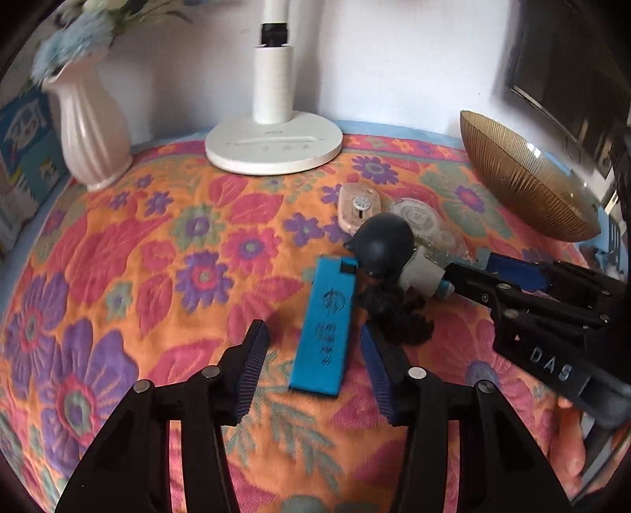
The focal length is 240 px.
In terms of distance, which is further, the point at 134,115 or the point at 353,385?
the point at 134,115

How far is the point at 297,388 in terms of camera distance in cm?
10.6

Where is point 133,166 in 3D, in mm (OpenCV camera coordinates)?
(-219, -119, 220)

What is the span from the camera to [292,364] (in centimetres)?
11.6

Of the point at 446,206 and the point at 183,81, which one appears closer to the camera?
the point at 446,206

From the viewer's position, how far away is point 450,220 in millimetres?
198

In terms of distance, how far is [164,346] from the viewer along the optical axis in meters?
0.112

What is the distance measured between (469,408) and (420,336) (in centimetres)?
6.5

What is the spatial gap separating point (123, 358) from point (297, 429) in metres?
0.107

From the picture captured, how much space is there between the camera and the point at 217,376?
0.070m

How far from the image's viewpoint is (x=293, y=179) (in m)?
0.213

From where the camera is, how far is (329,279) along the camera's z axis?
13.6 cm

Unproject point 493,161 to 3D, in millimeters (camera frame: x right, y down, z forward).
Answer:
(191, -108, 186)

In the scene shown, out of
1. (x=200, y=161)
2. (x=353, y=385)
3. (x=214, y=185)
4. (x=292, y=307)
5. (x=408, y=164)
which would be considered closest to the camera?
(x=353, y=385)

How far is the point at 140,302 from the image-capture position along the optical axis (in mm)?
125

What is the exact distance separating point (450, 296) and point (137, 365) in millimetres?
202

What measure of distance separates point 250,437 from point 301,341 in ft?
0.183

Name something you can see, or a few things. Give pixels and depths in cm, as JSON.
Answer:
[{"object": "floral cloth", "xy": [118, 276], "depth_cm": 13.3}, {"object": "flat blue bar", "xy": [327, 328], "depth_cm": 11.9}]
